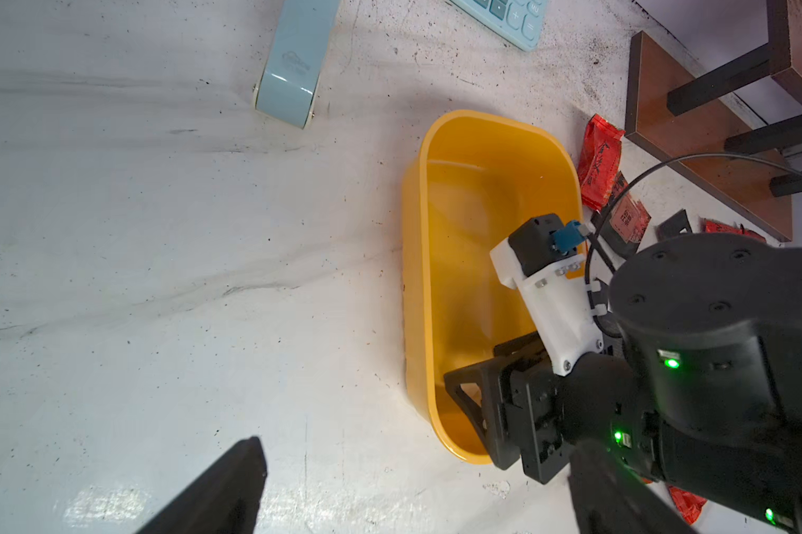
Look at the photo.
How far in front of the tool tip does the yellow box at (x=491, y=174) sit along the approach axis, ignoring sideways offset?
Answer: I'd say 12 in.
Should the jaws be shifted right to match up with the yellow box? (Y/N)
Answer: Y
